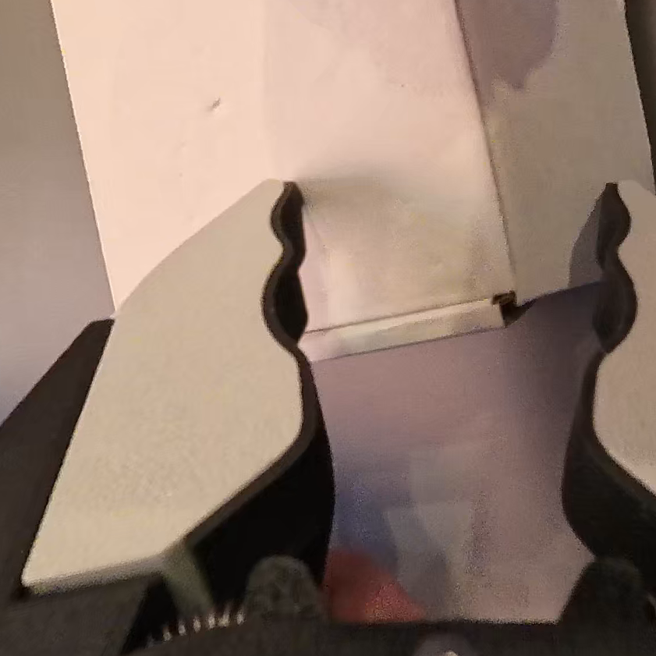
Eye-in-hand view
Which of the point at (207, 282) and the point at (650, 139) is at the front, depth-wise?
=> When the point at (207, 282) and the point at (650, 139) are compared by distance to the camera, the closer is the point at (207, 282).
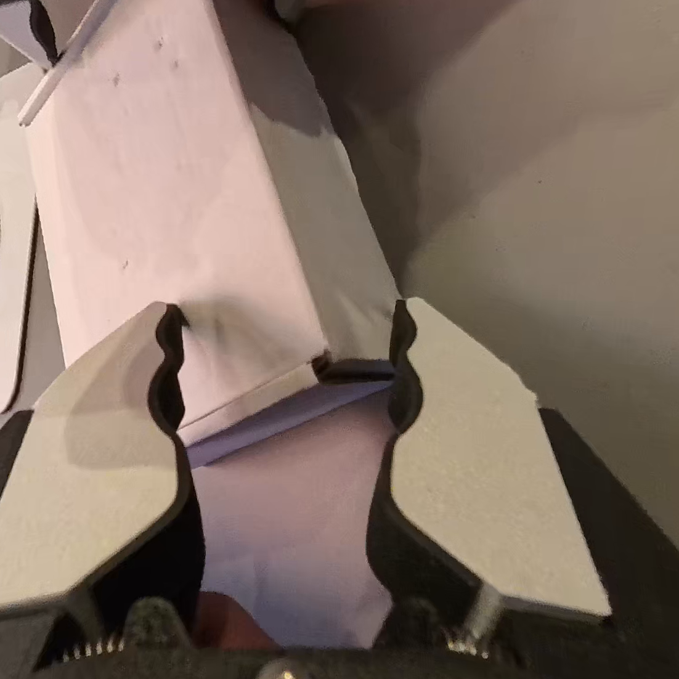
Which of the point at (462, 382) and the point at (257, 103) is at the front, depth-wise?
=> When the point at (462, 382) and the point at (257, 103) are compared by distance to the camera, the closer is the point at (462, 382).
